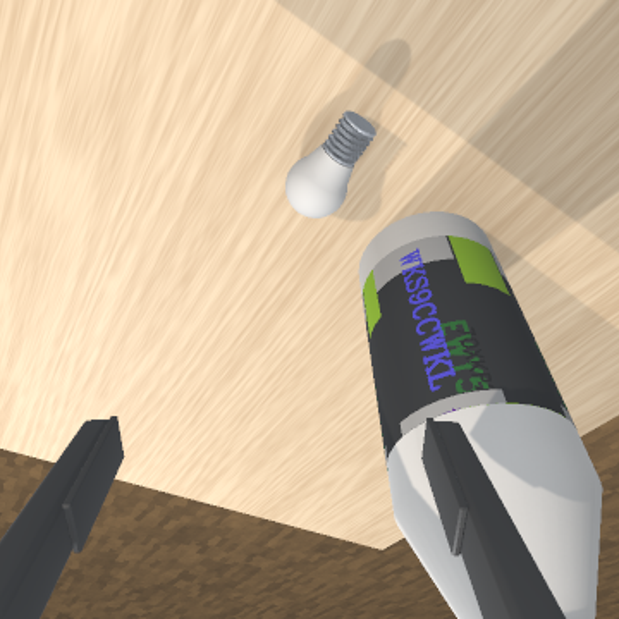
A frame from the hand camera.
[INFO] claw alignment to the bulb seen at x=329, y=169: 1.4cm to the right, then 4.0cm up
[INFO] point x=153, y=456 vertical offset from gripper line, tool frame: 13.6cm down
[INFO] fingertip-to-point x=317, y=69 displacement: 1.0cm to the right, then 6.7cm up, then 8.6cm forward
